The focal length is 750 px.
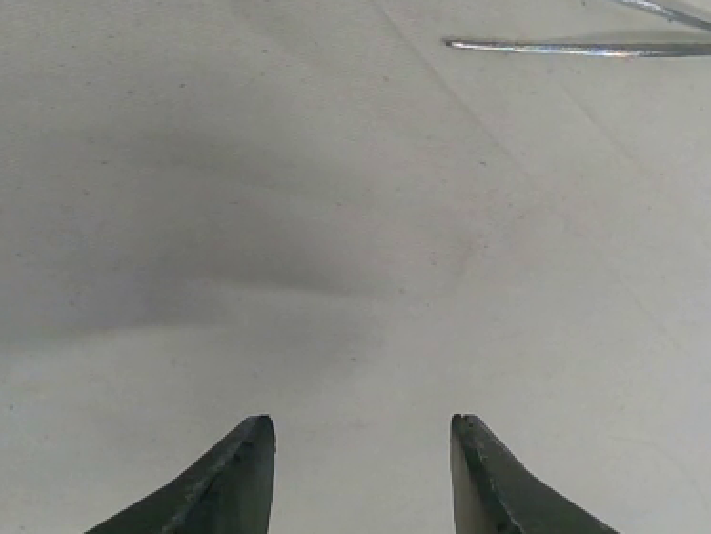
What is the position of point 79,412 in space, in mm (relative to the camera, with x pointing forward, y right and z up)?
(172, -63, -33)

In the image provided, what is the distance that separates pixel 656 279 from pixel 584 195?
0.041 metres

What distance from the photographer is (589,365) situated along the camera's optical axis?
21.3 centimetres

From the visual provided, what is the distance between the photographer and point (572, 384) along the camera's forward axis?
215 millimetres

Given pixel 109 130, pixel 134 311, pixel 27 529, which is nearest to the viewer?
pixel 109 130

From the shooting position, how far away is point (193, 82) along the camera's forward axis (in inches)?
5.66

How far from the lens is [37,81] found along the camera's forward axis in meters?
0.136

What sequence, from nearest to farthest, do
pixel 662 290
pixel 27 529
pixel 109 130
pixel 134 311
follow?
pixel 109 130 → pixel 134 311 → pixel 27 529 → pixel 662 290

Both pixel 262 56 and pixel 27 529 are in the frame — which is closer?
pixel 262 56

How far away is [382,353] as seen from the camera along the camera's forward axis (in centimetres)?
18.9

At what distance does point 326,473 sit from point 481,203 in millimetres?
87

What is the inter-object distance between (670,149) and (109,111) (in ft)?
0.429

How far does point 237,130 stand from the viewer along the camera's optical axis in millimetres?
150

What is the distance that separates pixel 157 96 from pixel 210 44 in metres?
0.014

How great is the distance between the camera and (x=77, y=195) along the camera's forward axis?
148 mm

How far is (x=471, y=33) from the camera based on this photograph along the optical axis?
0.505 ft

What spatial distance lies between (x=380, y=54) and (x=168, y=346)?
79 millimetres

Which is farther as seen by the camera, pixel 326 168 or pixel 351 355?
pixel 351 355

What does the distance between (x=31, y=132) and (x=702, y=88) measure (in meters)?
0.149

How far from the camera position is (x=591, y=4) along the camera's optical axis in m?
0.158

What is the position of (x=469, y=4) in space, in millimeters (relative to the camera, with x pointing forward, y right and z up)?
(151, 23, 53)

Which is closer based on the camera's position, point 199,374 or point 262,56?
point 262,56

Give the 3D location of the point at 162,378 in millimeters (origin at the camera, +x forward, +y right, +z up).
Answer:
(174, -44, -26)
